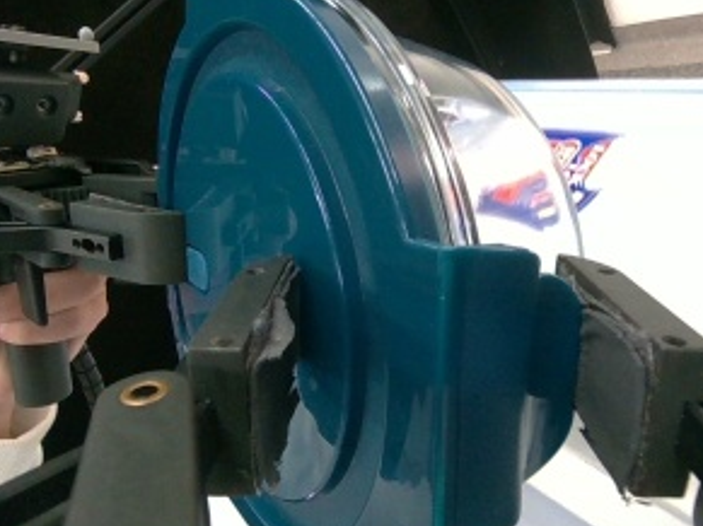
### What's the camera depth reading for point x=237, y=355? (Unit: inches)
2.5 inches

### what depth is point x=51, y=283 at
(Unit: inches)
9.1 inches

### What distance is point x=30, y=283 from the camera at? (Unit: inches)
7.5 inches

